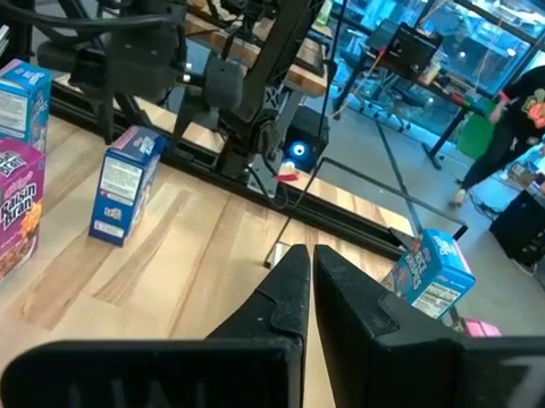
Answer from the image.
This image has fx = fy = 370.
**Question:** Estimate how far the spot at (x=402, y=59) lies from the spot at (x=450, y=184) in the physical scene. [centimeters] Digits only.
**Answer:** 145

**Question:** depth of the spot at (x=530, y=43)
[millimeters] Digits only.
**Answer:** 3588

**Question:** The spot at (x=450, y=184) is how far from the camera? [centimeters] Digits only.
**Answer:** 402

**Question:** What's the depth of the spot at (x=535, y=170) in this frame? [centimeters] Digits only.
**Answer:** 374

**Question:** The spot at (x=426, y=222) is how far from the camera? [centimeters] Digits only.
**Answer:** 301

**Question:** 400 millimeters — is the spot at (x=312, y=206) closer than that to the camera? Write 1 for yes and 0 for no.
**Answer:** 0

